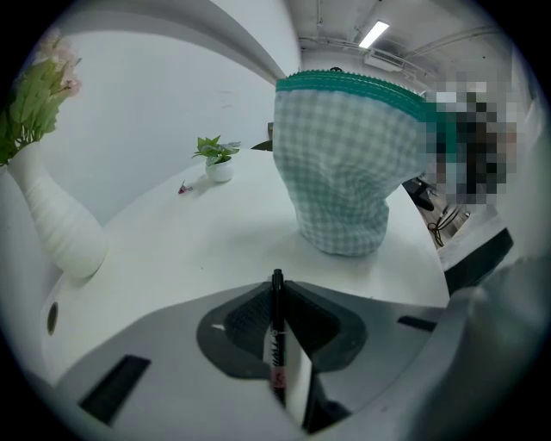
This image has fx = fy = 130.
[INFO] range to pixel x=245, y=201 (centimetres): 20.5
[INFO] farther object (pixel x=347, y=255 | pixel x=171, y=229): pixel x=171, y=229
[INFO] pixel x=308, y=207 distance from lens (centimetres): 12.2
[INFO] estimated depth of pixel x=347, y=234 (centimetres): 12.2
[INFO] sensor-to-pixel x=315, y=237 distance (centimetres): 13.5
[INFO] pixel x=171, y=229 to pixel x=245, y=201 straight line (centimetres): 11.9
